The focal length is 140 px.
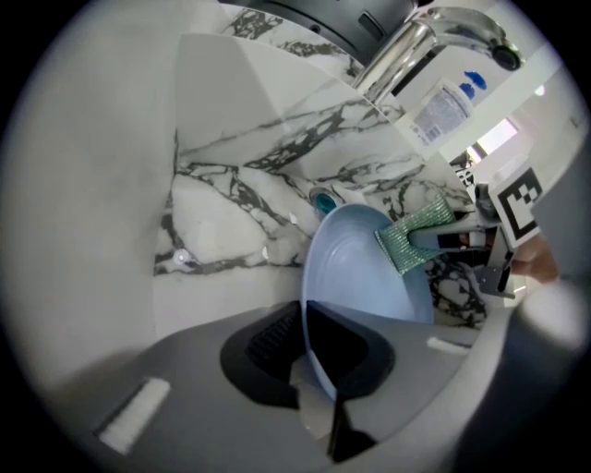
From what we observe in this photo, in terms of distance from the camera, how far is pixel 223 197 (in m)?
0.130

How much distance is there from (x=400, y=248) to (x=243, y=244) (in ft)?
0.727

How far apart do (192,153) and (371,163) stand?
0.803 ft

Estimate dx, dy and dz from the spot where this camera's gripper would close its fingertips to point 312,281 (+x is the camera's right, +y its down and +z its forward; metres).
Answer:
(0.006, -0.008, 0.018)

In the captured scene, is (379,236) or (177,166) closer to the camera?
(177,166)

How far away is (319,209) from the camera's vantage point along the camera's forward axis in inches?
7.35

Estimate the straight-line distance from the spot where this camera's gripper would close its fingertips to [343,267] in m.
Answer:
0.063

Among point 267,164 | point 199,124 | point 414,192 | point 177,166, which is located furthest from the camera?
point 414,192

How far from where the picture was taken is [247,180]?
0.152 metres

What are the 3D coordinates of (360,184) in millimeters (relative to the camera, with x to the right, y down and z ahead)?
(117, -94, 239)

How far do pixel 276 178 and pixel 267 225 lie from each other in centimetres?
7.4

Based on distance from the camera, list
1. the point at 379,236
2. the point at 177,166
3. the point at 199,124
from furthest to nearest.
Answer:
1. the point at 379,236
2. the point at 177,166
3. the point at 199,124

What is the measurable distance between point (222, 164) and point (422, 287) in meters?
0.339

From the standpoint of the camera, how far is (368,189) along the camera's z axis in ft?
0.855

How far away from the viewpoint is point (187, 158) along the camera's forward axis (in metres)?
0.120

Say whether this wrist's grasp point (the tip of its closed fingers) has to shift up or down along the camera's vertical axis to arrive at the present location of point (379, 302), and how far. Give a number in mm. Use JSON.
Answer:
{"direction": "down", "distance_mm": 38}

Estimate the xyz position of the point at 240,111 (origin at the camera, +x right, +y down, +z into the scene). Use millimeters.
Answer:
(-53, -112, 97)

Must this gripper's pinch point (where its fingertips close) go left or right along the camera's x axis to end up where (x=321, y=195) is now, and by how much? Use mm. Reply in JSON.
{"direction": "right", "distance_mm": 28}

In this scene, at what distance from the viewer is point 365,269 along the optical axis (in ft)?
0.553

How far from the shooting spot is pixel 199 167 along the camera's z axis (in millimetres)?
129

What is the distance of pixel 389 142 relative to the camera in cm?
15.4

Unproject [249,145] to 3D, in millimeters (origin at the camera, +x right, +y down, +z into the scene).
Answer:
(-53, -98, 133)

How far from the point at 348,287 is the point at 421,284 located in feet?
0.478

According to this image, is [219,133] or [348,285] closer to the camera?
[219,133]

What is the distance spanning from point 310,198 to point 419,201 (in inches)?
9.39

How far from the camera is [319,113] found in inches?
4.45

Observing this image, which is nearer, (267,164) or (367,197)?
(267,164)
